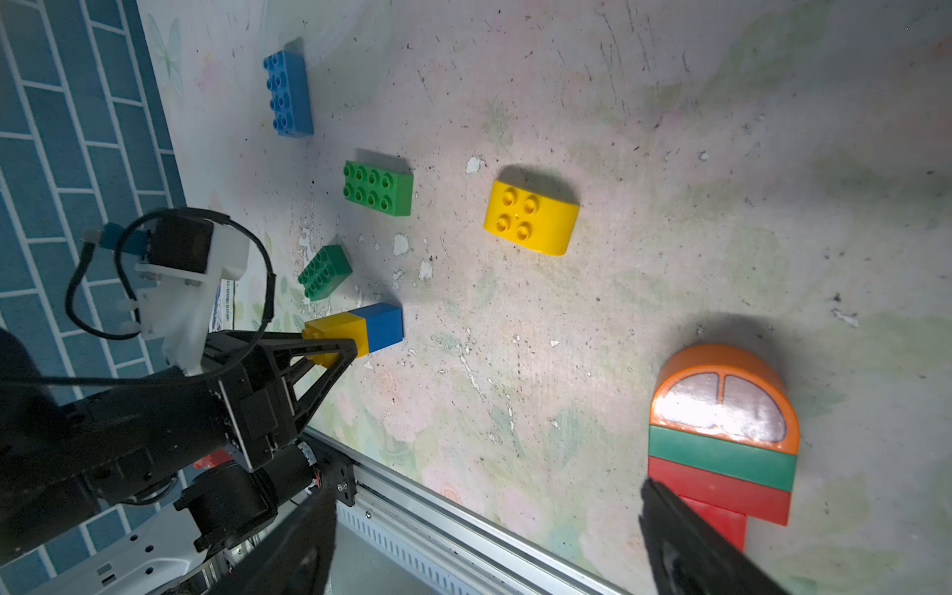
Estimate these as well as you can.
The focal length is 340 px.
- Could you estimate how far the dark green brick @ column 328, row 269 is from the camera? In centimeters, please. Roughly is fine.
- 34 cm
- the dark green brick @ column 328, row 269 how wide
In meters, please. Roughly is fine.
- 0.04 m
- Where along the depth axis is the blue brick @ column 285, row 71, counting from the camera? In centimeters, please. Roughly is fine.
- 32 cm
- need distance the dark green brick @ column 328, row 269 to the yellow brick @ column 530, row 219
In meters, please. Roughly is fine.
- 0.23 m
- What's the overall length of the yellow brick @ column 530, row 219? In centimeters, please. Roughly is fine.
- 6 cm
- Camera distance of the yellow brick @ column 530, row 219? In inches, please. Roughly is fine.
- 8 in
